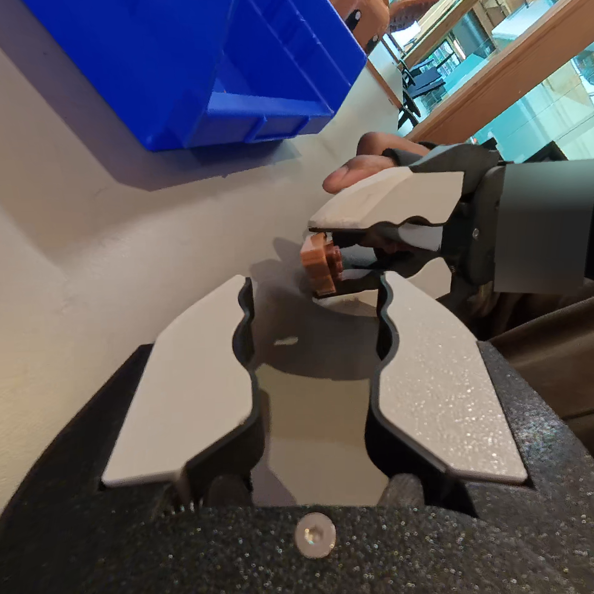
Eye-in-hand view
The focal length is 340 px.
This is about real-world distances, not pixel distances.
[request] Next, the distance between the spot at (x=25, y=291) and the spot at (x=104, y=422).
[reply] 85 millimetres
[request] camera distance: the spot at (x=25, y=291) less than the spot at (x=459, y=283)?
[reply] Yes
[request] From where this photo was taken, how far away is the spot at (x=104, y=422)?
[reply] About 73 millimetres.
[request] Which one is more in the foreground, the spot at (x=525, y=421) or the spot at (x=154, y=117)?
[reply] The closer one is the spot at (x=525, y=421).
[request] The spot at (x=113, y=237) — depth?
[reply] 164 millimetres.
